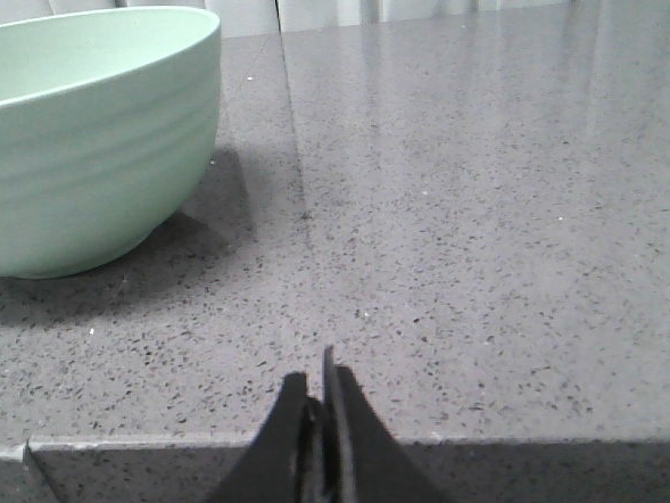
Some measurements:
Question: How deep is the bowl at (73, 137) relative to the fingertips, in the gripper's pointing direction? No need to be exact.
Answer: 10cm

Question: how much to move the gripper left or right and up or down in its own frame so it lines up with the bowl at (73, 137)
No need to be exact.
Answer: 9cm left and 4cm up

